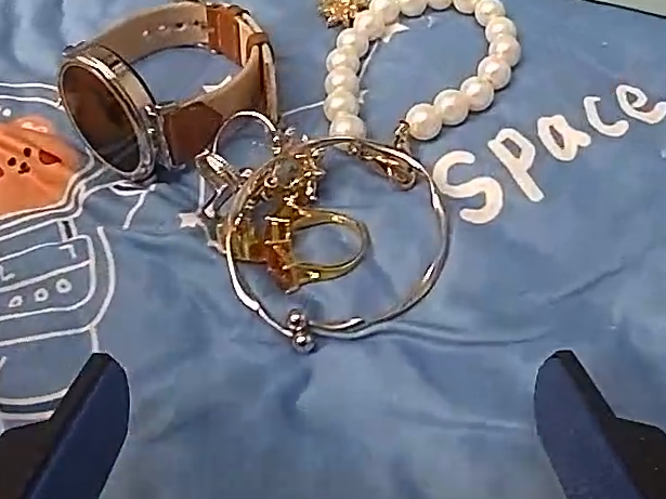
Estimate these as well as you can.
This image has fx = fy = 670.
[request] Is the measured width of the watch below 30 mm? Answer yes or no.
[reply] no
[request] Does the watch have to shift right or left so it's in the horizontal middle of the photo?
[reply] right
